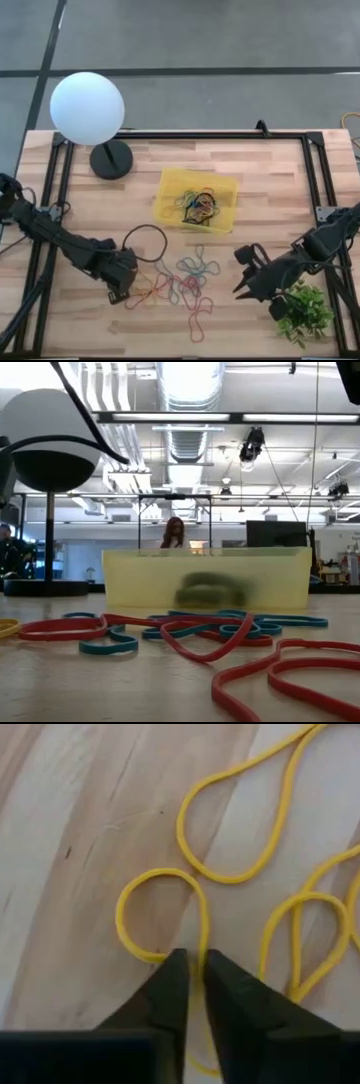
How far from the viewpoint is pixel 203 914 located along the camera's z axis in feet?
0.354

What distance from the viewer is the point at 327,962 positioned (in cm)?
11.1

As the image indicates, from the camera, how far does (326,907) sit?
0.110m

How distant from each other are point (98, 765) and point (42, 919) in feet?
0.170

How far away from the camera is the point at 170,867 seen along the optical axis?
0.105 m

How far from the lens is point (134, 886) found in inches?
4.08

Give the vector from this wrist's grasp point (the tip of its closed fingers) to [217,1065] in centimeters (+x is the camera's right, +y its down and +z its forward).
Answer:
(0.7, 3.5, 0.1)

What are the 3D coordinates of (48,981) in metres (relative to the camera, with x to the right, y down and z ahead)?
(-0.044, 0.026, 0.106)

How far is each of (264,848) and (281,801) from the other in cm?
1.6

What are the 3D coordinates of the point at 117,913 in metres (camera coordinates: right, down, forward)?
(-0.020, 0.003, 0.105)

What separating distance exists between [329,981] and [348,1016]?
1.5cm

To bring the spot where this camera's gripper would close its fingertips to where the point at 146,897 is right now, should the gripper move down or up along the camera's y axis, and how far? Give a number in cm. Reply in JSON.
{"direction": "up", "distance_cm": 2.2}

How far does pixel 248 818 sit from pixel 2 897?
83 millimetres

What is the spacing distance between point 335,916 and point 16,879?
0.106 meters

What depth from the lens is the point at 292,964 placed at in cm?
11.2

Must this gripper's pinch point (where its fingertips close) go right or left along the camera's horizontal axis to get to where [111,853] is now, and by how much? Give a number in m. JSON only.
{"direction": "left", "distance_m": 0.027}

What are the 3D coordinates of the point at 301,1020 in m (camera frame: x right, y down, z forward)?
(0.023, 0.022, 0.062)

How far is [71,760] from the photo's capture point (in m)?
0.098

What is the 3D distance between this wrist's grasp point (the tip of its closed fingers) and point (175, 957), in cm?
1.5

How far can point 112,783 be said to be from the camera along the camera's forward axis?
3.93 inches

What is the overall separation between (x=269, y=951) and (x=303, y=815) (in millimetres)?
46

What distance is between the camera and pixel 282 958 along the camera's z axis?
0.366 feet
